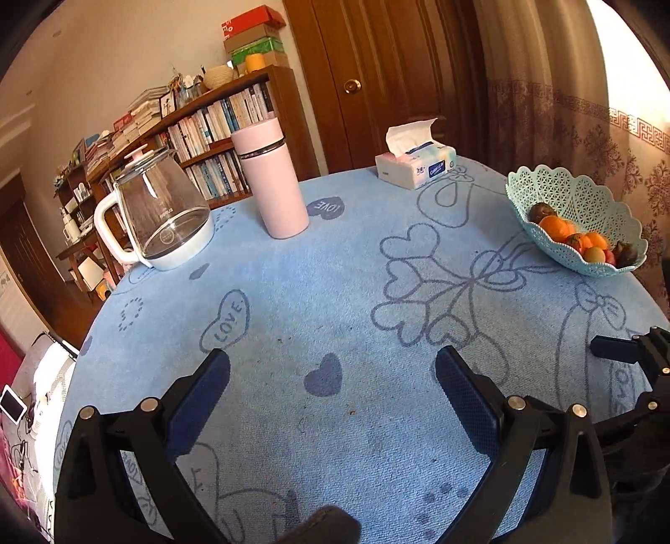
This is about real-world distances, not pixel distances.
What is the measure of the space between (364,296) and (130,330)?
0.311 metres

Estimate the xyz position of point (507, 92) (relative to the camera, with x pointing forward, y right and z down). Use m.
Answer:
(0.560, 0.605, -0.634)

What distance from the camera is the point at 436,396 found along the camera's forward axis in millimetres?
155

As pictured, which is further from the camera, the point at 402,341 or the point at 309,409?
the point at 402,341

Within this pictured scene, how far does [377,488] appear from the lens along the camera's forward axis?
11.6cm

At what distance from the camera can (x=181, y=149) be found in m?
1.045

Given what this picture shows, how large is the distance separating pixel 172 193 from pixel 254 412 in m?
0.356

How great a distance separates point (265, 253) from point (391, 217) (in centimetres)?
17.5

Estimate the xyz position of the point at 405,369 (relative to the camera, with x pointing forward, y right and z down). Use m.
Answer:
(0.178, 0.054, 0.070)

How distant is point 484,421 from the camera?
63mm

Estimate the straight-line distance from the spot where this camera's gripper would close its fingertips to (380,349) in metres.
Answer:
0.080

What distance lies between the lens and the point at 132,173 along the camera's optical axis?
283 mm

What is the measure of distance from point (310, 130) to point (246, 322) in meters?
1.118

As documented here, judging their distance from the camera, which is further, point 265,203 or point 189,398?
point 265,203

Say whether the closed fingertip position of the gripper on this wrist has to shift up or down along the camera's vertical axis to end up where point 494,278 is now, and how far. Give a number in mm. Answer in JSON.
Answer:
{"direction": "up", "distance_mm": 32}

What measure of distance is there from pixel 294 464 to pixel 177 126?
4.666ft

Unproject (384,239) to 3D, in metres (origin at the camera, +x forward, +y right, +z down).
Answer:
(0.299, 0.061, -0.043)

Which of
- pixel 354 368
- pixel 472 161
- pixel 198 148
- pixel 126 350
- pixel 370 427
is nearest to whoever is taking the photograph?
pixel 370 427

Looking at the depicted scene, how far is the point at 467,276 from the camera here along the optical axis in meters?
0.230

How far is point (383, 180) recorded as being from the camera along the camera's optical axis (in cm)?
43.9

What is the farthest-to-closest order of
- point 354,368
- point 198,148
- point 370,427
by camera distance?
point 198,148 > point 354,368 > point 370,427

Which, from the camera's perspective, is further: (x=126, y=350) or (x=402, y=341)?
(x=126, y=350)

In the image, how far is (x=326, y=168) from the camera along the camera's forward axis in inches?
47.42

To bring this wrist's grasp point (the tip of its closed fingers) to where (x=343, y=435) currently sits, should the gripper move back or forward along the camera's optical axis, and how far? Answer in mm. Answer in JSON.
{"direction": "forward", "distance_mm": 19}

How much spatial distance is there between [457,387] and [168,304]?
0.341m

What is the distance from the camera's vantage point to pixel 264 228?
39.4 cm

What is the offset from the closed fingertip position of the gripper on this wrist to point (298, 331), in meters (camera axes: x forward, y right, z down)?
(0.097, -0.030, 0.015)
